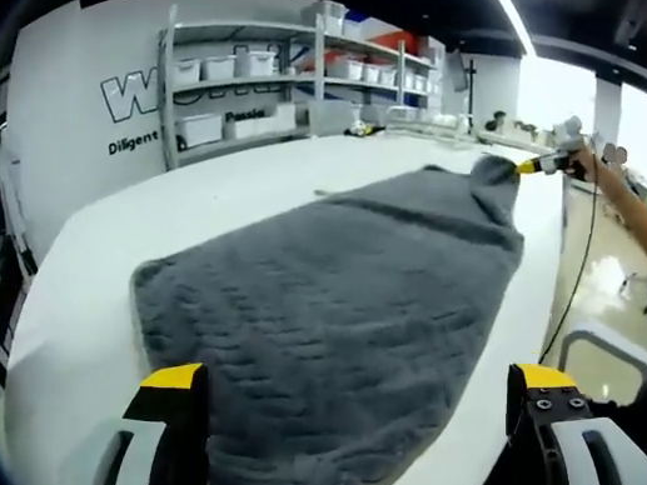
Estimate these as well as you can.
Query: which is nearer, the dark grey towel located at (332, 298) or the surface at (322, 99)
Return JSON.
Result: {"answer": "dark grey towel located at (332, 298)"}
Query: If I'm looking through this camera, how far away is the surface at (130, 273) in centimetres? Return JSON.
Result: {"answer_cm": 29.5}
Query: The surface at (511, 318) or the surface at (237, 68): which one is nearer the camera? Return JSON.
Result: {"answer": "surface at (511, 318)"}
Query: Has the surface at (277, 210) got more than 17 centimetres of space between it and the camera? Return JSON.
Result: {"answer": true}
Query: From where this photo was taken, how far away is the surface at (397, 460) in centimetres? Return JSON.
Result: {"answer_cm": 10.3}
